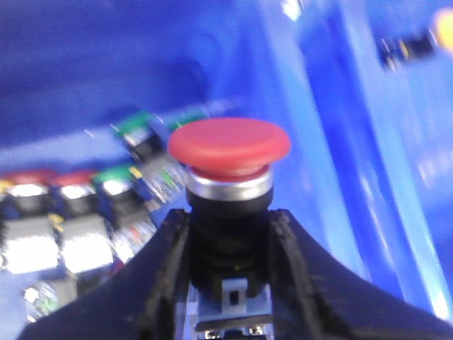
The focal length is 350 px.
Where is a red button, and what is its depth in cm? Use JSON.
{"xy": [224, 148], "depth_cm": 9.1}
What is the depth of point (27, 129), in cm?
29.7
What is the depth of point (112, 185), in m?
0.280
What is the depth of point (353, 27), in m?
0.211
